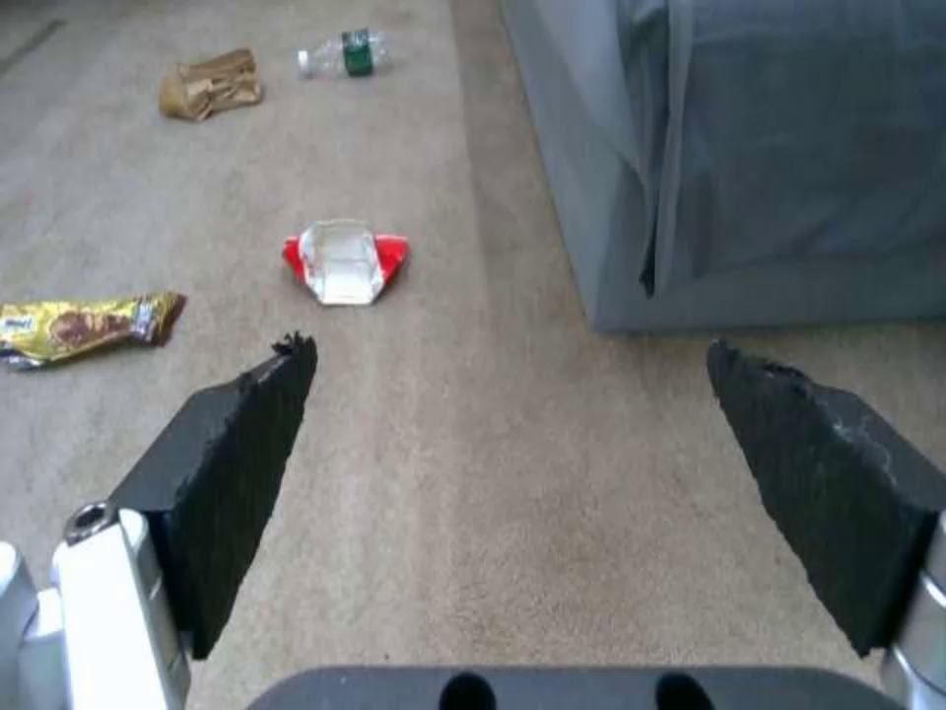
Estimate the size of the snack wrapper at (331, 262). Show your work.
True size: about 14.2 cm
Edge pixels: (288, 262), (402, 262)
Apparent size = 402 - 288 = 114 px
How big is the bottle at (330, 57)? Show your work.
True size: about 17.9 cm
Edge pixels: (298, 64), (385, 48)
Apparent size = sqrt((385 - 298)^2 + (64 - 48)^2) = 88 px
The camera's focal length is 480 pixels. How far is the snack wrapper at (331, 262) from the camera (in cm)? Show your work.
Distance from the camera = focal length * true size / apparent size = 480 * 14.2 / 114 = 59.8 cm
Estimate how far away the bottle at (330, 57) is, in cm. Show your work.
Distance from the camera = focal length * true size / apparent size = 480 * 17.9 / 88 = 97.6 cm
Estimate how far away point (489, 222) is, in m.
0.70
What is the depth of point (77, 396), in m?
0.52
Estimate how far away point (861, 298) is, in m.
0.55
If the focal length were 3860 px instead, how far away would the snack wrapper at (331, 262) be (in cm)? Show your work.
Distance from the camera = focal length * true size / apparent size = 3860 * 14.2 / 114 = 480.8 cm
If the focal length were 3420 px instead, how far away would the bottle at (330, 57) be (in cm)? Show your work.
Distance from the camera = focal length * true size / apparent size = 3420 * 17.9 / 88 = 695.7 cm
